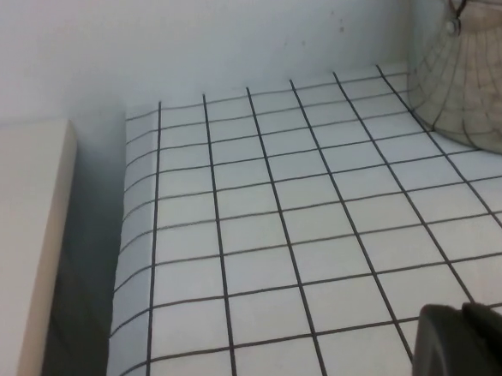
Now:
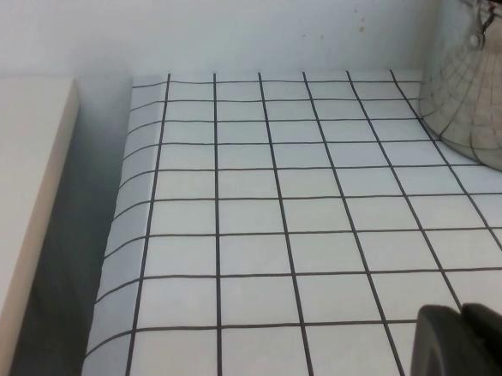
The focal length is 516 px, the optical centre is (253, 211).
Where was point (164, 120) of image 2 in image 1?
[159, 148]
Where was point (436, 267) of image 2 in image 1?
[442, 260]
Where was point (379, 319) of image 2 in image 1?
[389, 319]
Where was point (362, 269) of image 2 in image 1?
[368, 271]
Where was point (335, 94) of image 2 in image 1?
[324, 98]
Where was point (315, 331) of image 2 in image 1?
[327, 339]
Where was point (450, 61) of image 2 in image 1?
[431, 51]
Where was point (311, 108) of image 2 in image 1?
[302, 115]
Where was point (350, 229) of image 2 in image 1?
[352, 233]
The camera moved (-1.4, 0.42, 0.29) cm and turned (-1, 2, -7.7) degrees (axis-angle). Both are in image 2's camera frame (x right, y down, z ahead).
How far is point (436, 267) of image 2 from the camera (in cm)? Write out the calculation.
Same point in image 1: (442, 260)
Lens distortion: small
Corrected for the turn = (442, 260) rotated by (1, -2, 7.7) degrees = (414, 274)
Disparity in x = 414 - 436 = -22 px
Pixels from centre = 414 - 253 = 161 px
Depth = (focal length × move right - pixels from centre × move ahead) / disparity = (516 × (-1.4) - 161 × 0.29) / (-22) = (-722.4 - 46.69) / (-22) = -769.09 / (-22) = 35.0 cm
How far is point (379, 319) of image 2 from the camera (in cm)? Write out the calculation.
Same point in image 1: (389, 319)
Lens distortion: small
Corrected for the turn = (389, 319) rotated by (1, -2, 7.7) degrees = (355, 325)
Disparity in x = 355 - 379 = -24 px
Pixels from centre = 355 - 253 = 102 px
Depth = (focal length × move right - pixels from centre × move ahead) / disparity = (516 × (-1.4) - 102 × 0.29) / (-24) = (-722.4 - 29.58) / (-24) = -751.98 / (-24) = 31.3 cm
